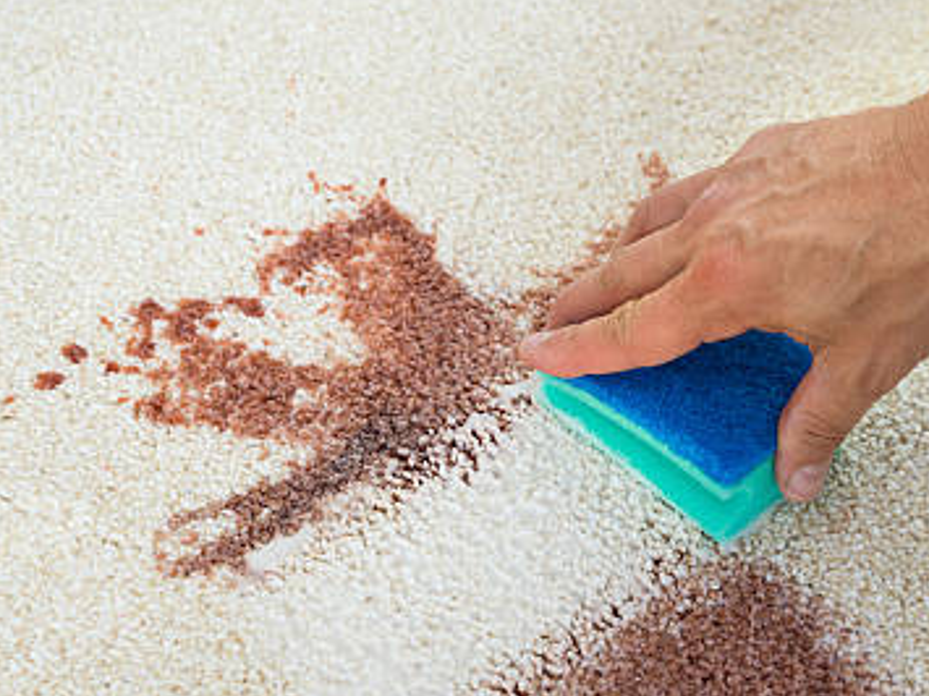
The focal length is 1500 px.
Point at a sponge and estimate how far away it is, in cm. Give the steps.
Position in the image: (694, 425)
Endpoints: (543, 399), (775, 430)
Apparent size = √((775 − 543)² + (430 − 399)²) = 234 px
True size ≈ 7.8 cm
Depth = focal length × true size ÷ apparent size = 1500 × 7.8 ÷ 234 = 50.0 cm
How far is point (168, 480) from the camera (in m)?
0.513
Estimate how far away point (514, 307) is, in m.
0.553
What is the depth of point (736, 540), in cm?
50.9
